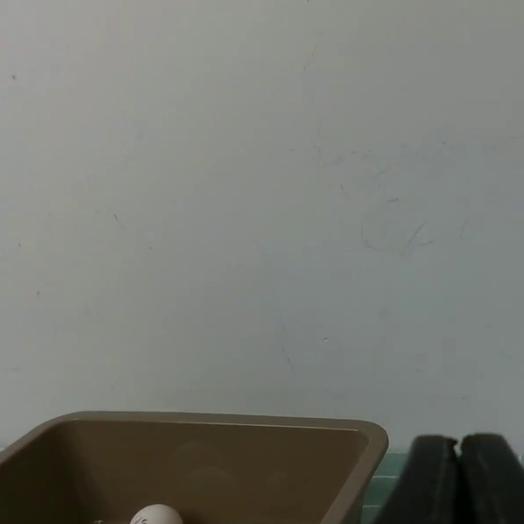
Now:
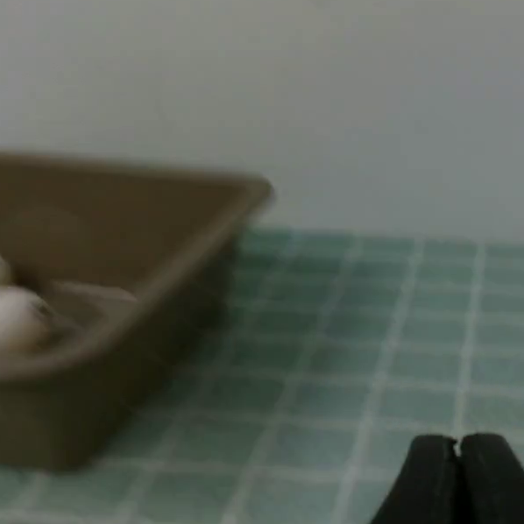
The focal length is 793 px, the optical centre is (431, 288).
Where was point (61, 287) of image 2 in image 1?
out of view
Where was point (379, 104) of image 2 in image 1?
[474, 348]
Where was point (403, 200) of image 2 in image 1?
[502, 424]
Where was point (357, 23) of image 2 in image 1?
[450, 287]
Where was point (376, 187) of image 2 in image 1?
[477, 414]
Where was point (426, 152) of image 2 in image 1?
[518, 384]
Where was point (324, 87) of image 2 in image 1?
[427, 338]
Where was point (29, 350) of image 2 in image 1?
out of view
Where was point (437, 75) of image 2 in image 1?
[521, 322]
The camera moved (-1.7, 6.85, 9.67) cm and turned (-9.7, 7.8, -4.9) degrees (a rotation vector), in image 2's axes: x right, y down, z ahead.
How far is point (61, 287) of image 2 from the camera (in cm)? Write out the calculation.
Match in image 1: out of view, so can't triangulate
Estimated depth ≈ 53.8 cm
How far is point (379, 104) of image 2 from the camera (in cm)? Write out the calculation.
Match in image 1: (474, 348)
Lens distortion: small
Without the rotation = (474, 348) rotated by (9.7, -7.8, 4.9) degrees = (366, 212)
Parallax in y = 212 − 104 = 108 px
Pixels from centre = 212 − 288 = -76 px
Depth = (focal length × move down − pixels from centre × move ahead) ÷ parallax = (793 × 6.85 − (-76) × 9.67) ÷ 108 = (5432.05 − (-734.92)) ÷ 108 = 6166.97 ÷ 108 = 57.1 cm
